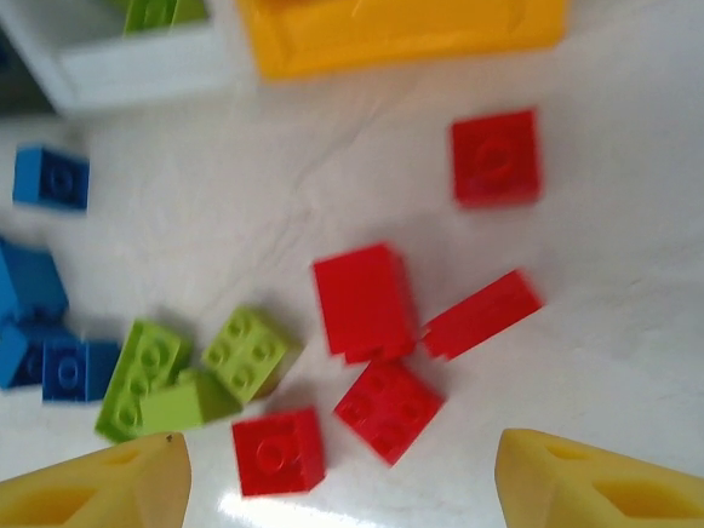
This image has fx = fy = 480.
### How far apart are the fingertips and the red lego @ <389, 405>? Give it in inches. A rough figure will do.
roughly 4 in

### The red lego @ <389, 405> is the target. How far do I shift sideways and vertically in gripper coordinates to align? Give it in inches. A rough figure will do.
1 in right, 2 in down

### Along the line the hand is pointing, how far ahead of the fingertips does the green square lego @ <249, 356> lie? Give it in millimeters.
roughly 103 mm

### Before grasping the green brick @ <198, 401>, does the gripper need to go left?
yep

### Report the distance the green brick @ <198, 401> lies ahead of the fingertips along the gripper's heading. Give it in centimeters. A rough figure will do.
roughly 9 cm

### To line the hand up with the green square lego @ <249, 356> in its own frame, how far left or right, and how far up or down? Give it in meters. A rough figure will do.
0.04 m left, 0.05 m down

